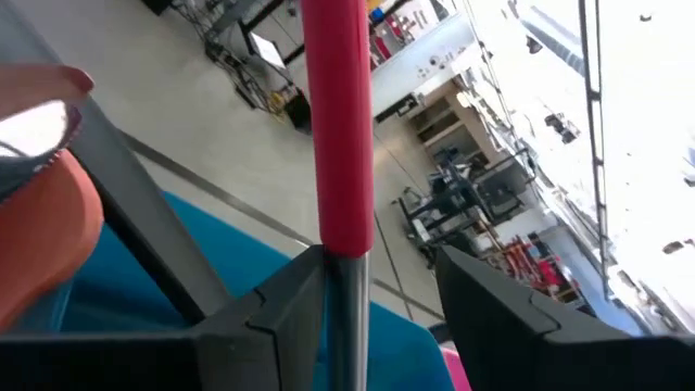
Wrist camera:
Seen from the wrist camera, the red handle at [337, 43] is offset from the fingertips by 0.013 meters to the left.
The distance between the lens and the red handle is 0.079 meters.
